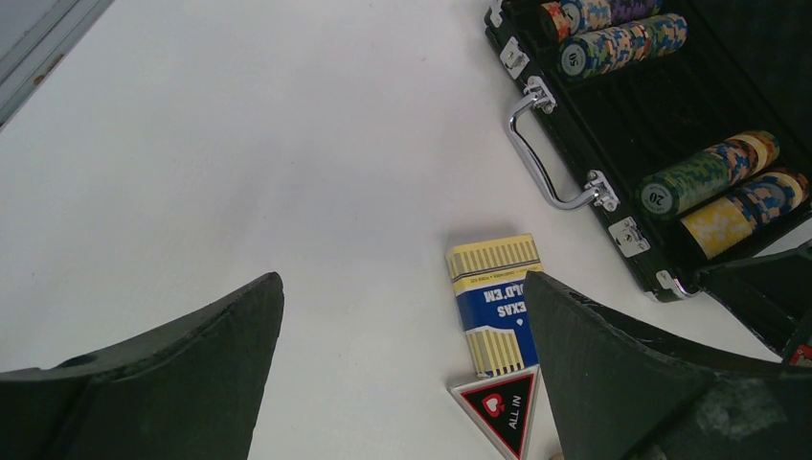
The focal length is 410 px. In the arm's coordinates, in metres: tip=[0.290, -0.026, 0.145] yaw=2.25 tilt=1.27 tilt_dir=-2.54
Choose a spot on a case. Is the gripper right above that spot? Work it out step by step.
Case: pixel (627, 120)
Going straight down, the gripper lands at: (354, 334)
Gap right in the picture: about 0.252 m
Gap up in the picture: about 0.204 m
Picture right, in the arm's axes = (cos(yaw), sin(yaw)) = (cos(2.25), sin(2.25)) = (-0.628, 0.778)
Picture up, in the arm's axes = (-sin(yaw), cos(yaw)) = (-0.778, -0.628)
Move = gap right * picture right + gap up * picture up = 0.252 * (-0.628, 0.778) + 0.204 * (-0.778, -0.628) = (-0.317, 0.068) m
Goal = tip + move = (0.290, -0.026) + (-0.317, 0.068) = (-0.027, 0.042) m
Distance to move = sqrt((-0.317)^2 + 0.068^2) = 0.324 m
Lined up (within 0.02 m)? 0.324 >= 0.02, so no
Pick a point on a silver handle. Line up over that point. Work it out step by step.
Silver handle: pixel (598, 195)
Going straight down, the gripper lands at: (354, 334)
Gap right in the picture: about 0.193 m
Gap up in the picture: about 0.112 m
Picture right, in the arm's axes = (cos(yaw), sin(yaw)) = (cos(2.25), sin(2.25)) = (-0.628, 0.778)
Picture up, in the arm's axes = (-sin(yaw), cos(yaw)) = (-0.778, -0.628)
Move = gap right * picture right + gap up * picture up = 0.193 * (-0.628, 0.778) + 0.112 * (-0.778, -0.628) = (-0.208, 0.080) m
Goal = tip + move = (0.290, -0.026) + (-0.208, 0.080) = (0.082, 0.054) m
Distance to move = sqrt((-0.208)^2 + 0.080^2) = 0.223 m
Lined up to begin with (within 0.02 m)? 0.223 >= 0.02, so no
